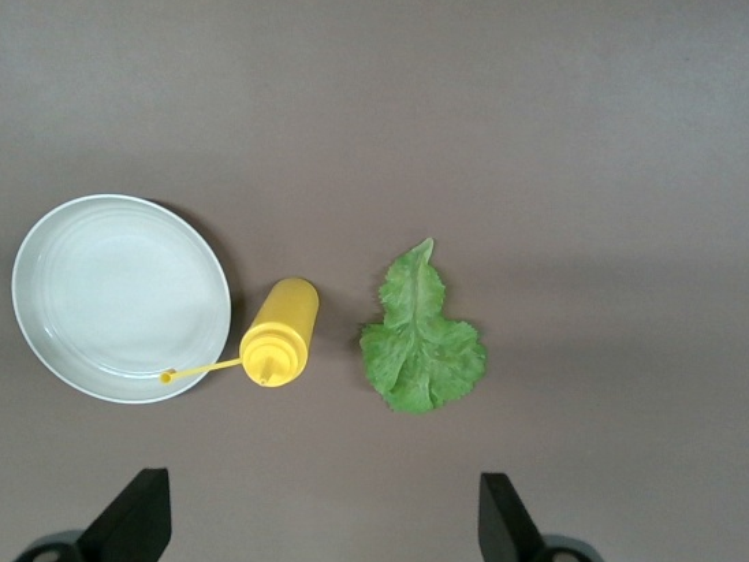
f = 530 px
> Left/right offset of the lettuce leaf with respect to the end effector? A rough figure will do.
right: 7 cm
> How far ahead of the fingertips is the lettuce leaf, measured along the gripper's pointing direction? A rough figure will do.
33 cm
